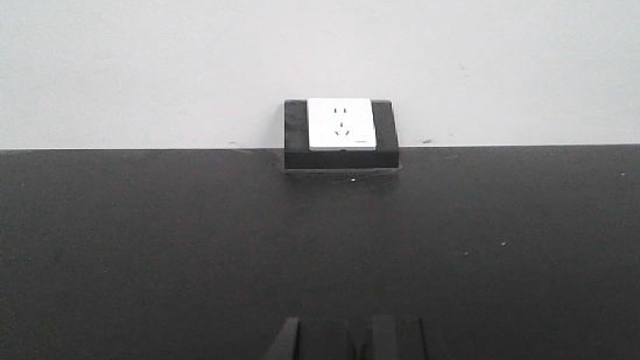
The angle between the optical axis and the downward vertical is 69°.
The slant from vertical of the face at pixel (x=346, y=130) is 57°.
